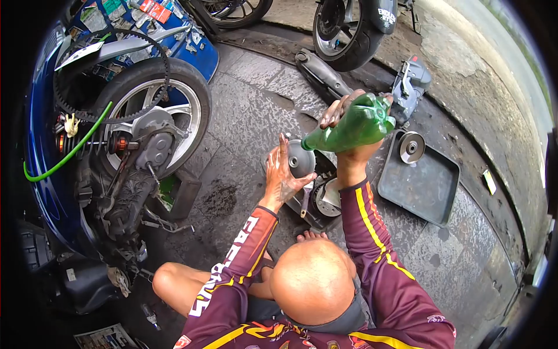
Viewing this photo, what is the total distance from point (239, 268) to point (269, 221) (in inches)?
5.00

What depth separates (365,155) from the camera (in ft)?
0.757

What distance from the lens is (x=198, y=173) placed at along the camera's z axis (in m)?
0.757

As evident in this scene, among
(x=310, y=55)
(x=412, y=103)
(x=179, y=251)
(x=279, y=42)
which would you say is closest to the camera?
(x=412, y=103)

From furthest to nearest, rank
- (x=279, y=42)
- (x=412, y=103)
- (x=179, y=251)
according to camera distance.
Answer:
(x=279, y=42)
(x=179, y=251)
(x=412, y=103)

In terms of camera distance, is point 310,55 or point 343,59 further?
point 310,55

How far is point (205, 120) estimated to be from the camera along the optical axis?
59.8 cm

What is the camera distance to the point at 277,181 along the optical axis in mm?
412

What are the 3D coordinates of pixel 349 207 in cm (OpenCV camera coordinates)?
(10.2, 5.6, 28.2)

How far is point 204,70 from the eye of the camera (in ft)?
2.453

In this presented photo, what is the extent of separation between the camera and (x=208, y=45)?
0.727 meters

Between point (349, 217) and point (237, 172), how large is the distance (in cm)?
53.1

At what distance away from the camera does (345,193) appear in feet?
0.922

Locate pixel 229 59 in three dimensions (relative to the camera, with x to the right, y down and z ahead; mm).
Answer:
(-327, -646, 824)

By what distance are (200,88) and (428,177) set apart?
88.2 centimetres

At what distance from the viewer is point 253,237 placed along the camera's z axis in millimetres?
376

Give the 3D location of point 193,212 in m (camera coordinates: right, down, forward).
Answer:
(-0.430, 0.176, 0.728)

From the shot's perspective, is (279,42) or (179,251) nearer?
(179,251)

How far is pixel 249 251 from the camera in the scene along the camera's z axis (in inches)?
14.17

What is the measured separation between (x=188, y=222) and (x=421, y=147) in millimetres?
1042

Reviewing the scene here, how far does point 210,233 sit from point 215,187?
0.204 metres

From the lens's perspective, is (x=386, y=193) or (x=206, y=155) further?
(x=206, y=155)

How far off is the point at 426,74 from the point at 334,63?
47.0 cm
